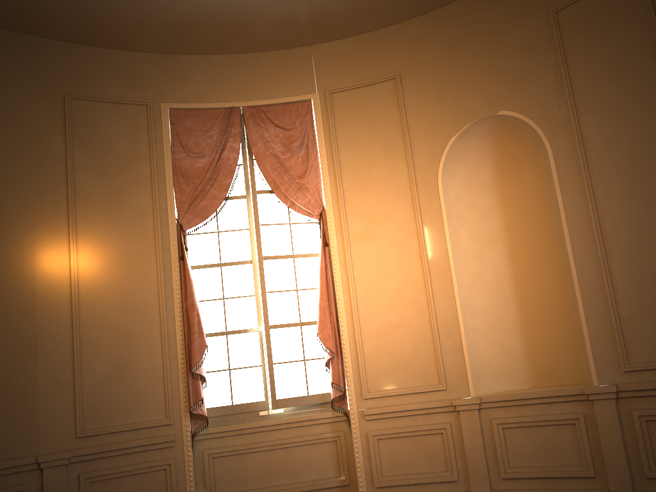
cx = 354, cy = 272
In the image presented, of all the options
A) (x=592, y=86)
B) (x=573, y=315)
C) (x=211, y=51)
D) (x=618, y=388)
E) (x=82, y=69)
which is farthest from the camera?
(x=211, y=51)

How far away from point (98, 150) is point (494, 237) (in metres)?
3.48

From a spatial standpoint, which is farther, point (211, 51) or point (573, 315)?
point (211, 51)

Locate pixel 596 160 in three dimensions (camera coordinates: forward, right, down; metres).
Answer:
(4.16, 1.78, -0.82)

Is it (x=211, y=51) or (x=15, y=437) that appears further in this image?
(x=211, y=51)

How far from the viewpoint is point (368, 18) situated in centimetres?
506

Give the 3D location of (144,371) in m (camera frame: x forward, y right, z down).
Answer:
(4.58, -1.69, 0.80)

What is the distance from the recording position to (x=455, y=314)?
4.67m

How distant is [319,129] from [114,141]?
1785mm

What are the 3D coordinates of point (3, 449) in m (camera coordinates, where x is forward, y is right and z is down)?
(3.99, -2.47, 1.25)

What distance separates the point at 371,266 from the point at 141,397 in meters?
2.16

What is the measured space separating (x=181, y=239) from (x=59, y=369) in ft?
4.60

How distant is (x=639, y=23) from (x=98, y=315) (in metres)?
4.57

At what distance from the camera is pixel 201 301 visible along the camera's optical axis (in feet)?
16.6

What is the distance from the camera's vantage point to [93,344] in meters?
4.47

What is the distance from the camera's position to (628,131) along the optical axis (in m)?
4.01

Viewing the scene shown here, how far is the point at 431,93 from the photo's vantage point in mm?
4981

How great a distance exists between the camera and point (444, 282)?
4737 mm

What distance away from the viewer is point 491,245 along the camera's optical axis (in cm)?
500

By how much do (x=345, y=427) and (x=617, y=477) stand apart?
2.18 metres

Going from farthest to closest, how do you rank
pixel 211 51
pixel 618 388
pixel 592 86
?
pixel 211 51 → pixel 592 86 → pixel 618 388

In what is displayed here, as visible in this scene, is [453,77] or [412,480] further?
[453,77]

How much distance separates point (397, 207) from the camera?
4.95 m
